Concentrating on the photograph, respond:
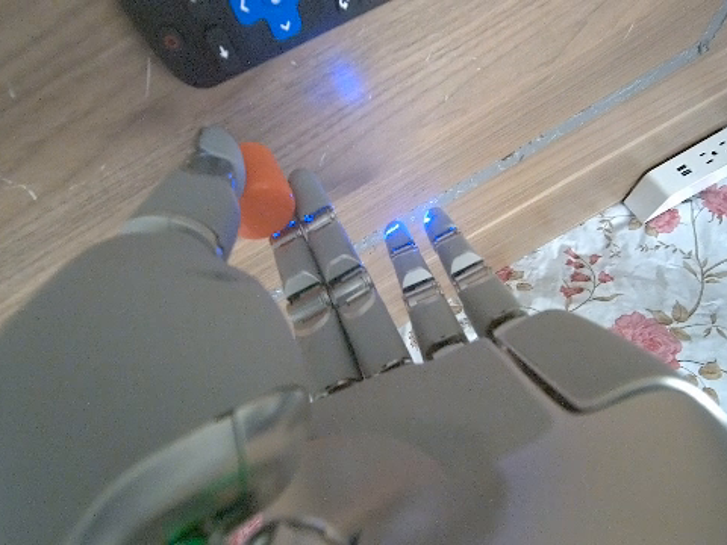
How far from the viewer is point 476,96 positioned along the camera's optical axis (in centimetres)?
20.9

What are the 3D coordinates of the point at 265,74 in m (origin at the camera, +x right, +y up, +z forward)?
(-0.042, 0.078, 0.151)

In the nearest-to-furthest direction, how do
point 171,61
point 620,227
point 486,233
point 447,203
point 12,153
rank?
point 171,61 < point 12,153 < point 447,203 < point 486,233 < point 620,227

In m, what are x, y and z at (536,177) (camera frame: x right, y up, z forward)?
(0.171, 0.085, 0.324)

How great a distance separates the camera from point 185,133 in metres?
0.16

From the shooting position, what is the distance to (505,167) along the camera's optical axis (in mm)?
285

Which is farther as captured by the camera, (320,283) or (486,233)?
(486,233)

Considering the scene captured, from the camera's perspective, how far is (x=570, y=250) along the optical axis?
48.7cm

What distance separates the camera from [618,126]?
1.019ft

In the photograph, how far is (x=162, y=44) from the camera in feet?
0.37

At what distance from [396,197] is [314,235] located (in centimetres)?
13.1

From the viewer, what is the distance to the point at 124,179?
16.3 cm

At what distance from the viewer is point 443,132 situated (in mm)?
222

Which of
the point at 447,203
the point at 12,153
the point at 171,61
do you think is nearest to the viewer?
the point at 171,61

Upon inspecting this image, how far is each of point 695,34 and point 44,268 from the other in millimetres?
455

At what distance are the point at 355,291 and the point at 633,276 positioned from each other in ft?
1.61

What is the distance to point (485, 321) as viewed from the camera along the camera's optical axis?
4.24 inches

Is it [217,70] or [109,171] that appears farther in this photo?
[109,171]

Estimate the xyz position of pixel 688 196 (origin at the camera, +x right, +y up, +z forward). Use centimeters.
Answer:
(46.4, 10.0, 45.6)

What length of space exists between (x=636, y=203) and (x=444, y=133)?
1.381 ft

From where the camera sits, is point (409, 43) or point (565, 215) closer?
point (409, 43)

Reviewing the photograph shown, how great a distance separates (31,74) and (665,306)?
23.02 inches

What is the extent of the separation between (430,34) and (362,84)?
39 mm
